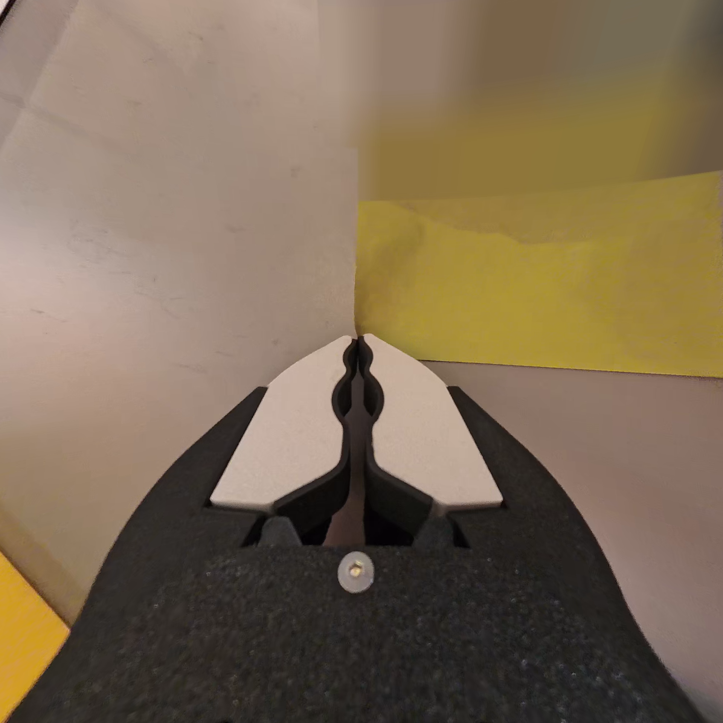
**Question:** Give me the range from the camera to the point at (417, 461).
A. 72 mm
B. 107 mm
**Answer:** A.

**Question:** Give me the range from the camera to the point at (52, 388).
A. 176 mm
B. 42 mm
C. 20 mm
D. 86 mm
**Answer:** A.

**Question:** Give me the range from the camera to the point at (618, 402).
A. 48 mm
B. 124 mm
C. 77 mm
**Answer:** B.

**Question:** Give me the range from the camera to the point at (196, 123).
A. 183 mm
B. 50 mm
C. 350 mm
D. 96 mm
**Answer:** A.

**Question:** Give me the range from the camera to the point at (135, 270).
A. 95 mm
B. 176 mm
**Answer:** B.

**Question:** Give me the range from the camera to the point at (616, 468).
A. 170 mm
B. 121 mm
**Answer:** B.

